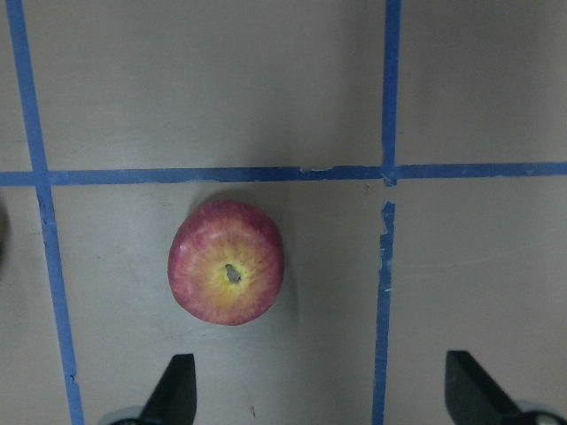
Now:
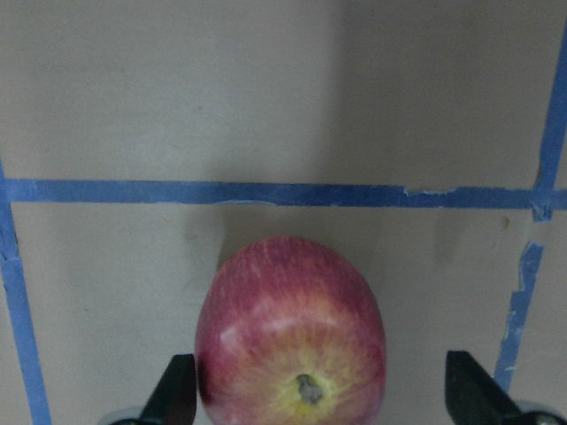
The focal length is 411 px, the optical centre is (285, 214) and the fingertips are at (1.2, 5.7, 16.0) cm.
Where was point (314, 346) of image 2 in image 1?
[232, 245]
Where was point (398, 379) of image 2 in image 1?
[307, 298]
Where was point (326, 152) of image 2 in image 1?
[249, 147]
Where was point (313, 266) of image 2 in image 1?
[236, 208]
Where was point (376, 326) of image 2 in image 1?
[272, 239]
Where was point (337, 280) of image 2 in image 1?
[250, 215]
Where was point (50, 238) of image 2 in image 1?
[75, 209]
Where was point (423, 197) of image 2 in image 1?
[312, 173]
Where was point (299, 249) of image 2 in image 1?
[230, 202]
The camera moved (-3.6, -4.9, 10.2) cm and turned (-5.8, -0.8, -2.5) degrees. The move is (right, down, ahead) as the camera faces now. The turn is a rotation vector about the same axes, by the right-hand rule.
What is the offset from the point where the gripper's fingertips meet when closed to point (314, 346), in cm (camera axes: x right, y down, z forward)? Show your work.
Match in image 1: (232, 245)
Lens distortion: small
Without the rotation = (232, 245) rotated by (5.8, 0.8, 2.5) degrees = (238, 201)
Shift in y = 201 - 346 = -145 px
Pixels from centre = 201 - 214 = -13 px
Depth = (focal length * move down - pixels from centre * move ahead) / shift = (411 * (-4.9) - (-13) * 10.2) / (-145) = (-2013.9 - (-132.6)) / (-145) = -1881.3 / (-145) = 13.0 cm
Right of the camera = (x - centre x) * depth / focal length = (314 - 285) * 13.0 / 411 = 0.9 cm
Down from the camera = (y - centre y) * depth / focal length = (346 - 214) * 13.0 / 411 = 4.2 cm
From the fingertips = (right, down, depth) - fingertips = (0.9, 4.2, 13.0) - (1.2, 5.7, 16.0) = (-0.3, -1.5, -3.0) cm
Between the fingers? no
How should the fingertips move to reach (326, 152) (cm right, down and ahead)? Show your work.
Match in image 1: (249, 147)
Lens distortion: small
Without the rotation = (249, 147) rotated by (5.8, 0.8, 2.5) degrees = (258, 102)
Shift in x = 258 - 326 = -68 px
Pixels from centre = 258 - 285 = -27 px
Depth = (focal length * move right - pixels from centre * move ahead) / shift = (411 * (-3.6) - (-27) * 10.2) / (-68) = (-1479.6 - (-275.4)) / (-68) = -1204.2 / (-68) = 17.7 cm
Right of the camera = (x - centre x) * depth / focal length = (326 - 285) * 17.7 / 411 = 1.8 cm
Down from the camera = (y - centre y) * depth / focal length = (152 - 214) * 17.7 / 411 = -2.7 cm
From the fingertips = (right, down, depth) - fingertips = (1.8, -2.7, 17.7) - (1.2, 5.7, 16.0) = (0.6, -8.4, 1.7) cm
Between the fingers? no
